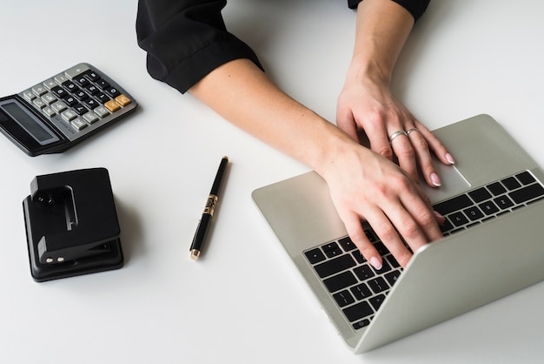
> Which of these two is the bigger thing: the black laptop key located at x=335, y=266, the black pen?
the black pen
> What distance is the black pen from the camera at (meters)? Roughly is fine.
about 1.2 meters
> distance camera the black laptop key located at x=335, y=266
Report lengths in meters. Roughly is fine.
about 1.2 meters
